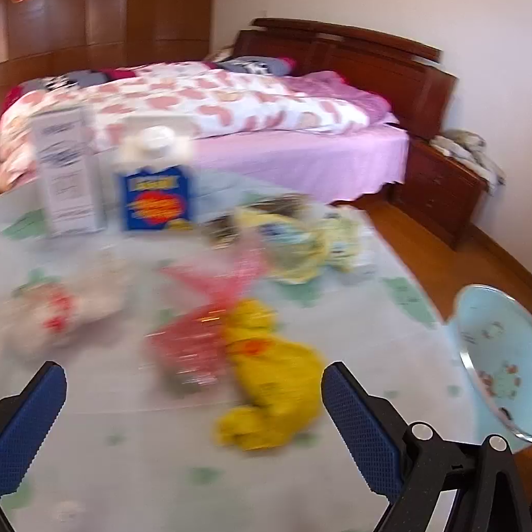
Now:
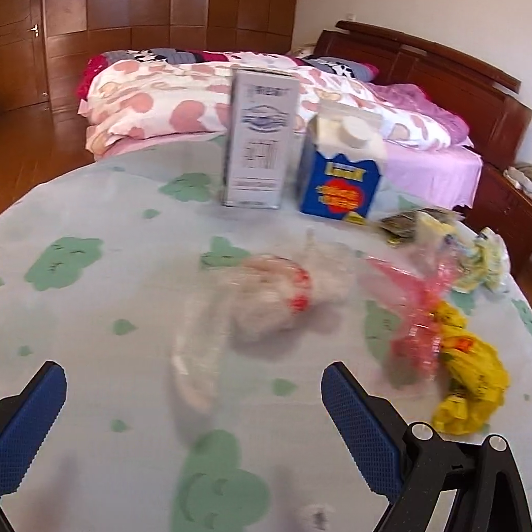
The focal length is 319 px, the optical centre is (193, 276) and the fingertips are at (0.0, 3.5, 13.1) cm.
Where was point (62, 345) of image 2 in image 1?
out of view
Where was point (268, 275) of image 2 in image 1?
[33, 302]
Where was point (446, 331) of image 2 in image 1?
[229, 335]
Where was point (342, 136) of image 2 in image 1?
[140, 150]
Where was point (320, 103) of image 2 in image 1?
[126, 123]
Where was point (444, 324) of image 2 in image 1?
[231, 327]
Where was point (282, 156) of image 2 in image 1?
[88, 183]
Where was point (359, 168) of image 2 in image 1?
[166, 176]
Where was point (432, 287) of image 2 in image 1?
[230, 286]
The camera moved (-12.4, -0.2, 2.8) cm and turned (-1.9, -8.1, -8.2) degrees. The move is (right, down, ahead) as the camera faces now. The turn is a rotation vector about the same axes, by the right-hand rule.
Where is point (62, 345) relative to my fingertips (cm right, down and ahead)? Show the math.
Match in image 1: out of view, so can't triangulate
Estimated depth ≈ 17.7 cm
Right of the camera ≈ -7.9 cm
Down from the camera ≈ 4.1 cm
Offset = (right, down, depth) − fingertips = (-7.9, 4.1, 17.7) − (0.0, 3.5, 13.1) = (-7.9, 0.6, 4.6) cm
Between the fingers? no
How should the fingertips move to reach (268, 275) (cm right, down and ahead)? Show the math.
Match in image 1: (33, 302)
Lens distortion: too large to triangulate
Estimated depth ≈ 18.0 cm
Right of the camera = (x − centre x) × depth ÷ focal length = (268 − 193) × 18.0 ÷ 319 = 4.2 cm
Down from the camera = (y − centre y) × depth ÷ focal length = (275 − 276) × 18.0 ÷ 319 = -0.1 cm
Offset = (right, down, depth) − fingertips = (4.2, -0.1, 18.0) − (0.0, 3.5, 13.1) = (4.2, -3.6, 4.9) cm
Between the fingers? no
